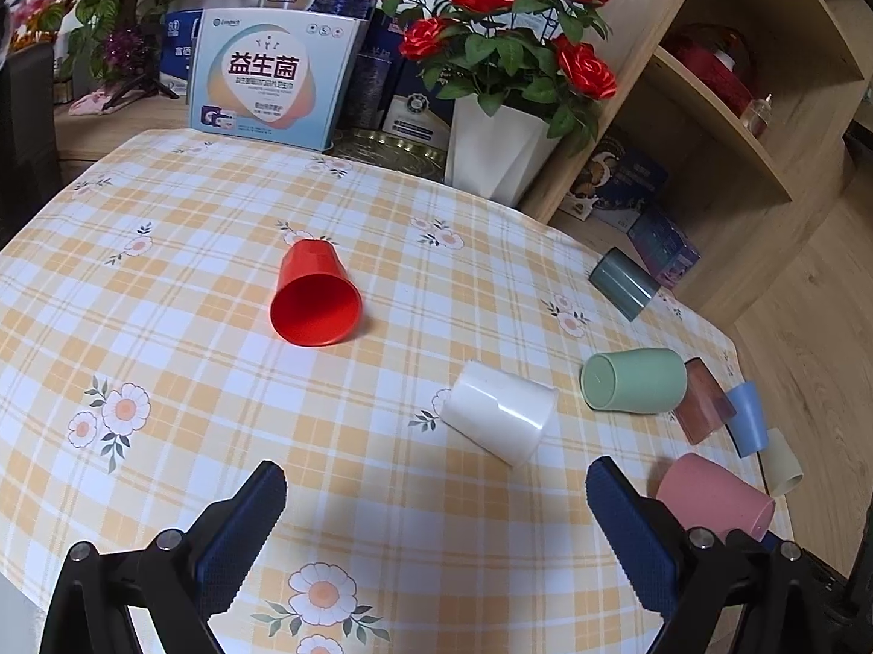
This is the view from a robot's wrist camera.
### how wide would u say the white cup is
6.7 cm

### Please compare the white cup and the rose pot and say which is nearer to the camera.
the white cup

